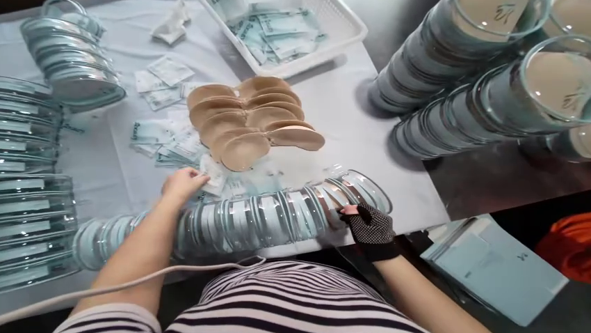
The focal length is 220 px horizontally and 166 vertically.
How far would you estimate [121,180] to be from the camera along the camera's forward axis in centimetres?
59.5

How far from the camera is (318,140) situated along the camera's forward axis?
22.85 inches

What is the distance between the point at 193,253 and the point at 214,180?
0.224 m

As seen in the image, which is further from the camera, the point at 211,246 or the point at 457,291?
the point at 457,291

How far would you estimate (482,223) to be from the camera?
624mm

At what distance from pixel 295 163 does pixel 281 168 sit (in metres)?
0.046

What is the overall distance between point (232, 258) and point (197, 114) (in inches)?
19.91

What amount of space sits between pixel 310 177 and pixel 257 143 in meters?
0.186

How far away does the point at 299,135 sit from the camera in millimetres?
573

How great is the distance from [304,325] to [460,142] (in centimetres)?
53.1

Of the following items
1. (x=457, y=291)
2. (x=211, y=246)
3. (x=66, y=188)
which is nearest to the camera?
(x=211, y=246)

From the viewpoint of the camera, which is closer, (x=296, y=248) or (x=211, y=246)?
(x=211, y=246)

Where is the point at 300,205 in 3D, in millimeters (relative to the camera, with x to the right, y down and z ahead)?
(9, 112, 471)

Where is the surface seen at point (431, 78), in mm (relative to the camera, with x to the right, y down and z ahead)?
(274, -237, 493)

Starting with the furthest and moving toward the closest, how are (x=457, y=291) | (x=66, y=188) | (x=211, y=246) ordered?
1. (x=457, y=291)
2. (x=66, y=188)
3. (x=211, y=246)

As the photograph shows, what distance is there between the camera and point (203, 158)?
0.524 m

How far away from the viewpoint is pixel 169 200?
0.394 meters

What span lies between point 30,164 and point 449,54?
1019 millimetres

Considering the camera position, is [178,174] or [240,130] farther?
[240,130]

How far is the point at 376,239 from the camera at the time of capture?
14.31 inches

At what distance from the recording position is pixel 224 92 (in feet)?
1.869

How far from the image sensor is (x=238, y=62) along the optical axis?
26.24 inches

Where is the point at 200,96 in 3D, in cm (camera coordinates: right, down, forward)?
(-24.9, -24.2, 56.6)
